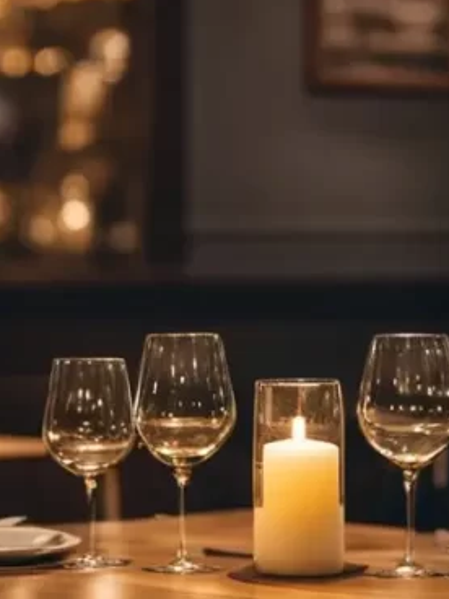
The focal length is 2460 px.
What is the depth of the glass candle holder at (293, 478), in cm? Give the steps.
Opposite edges: (299, 380), (298, 577)
Real size ≈ 20.1 cm
Size in pixels = sqrt((299 - 298)^2 + (577 - 380)^2) = 197 px
Distance from the camera = focal length * real size / size in pixels = 2460 * 20.1 / 197 = 251.0 cm
